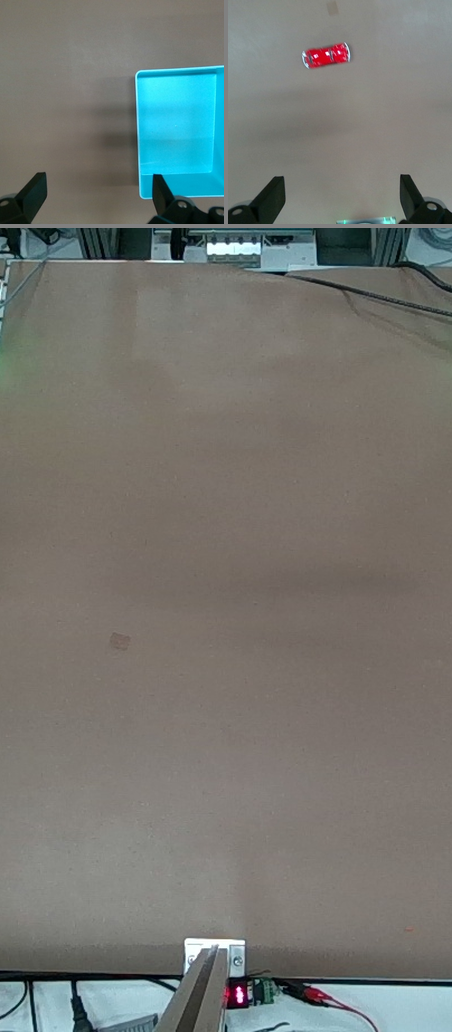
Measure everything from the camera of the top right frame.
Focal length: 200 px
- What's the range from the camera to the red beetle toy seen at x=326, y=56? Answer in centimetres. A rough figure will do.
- Approximately 48 cm
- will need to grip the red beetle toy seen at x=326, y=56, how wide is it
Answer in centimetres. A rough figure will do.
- Approximately 4 cm
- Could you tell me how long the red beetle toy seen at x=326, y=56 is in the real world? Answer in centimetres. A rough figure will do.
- Approximately 12 cm
